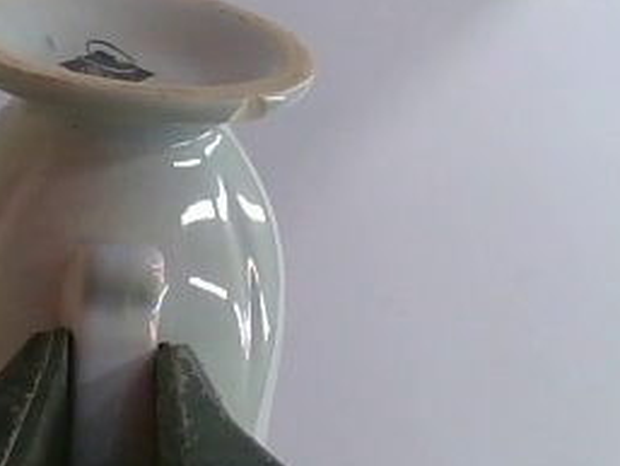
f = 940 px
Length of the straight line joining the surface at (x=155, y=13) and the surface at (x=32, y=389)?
About 8.6 centimetres.

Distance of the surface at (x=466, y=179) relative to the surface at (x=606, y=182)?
Close to 13.2 centimetres.

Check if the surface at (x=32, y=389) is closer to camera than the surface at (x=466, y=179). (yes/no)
Yes

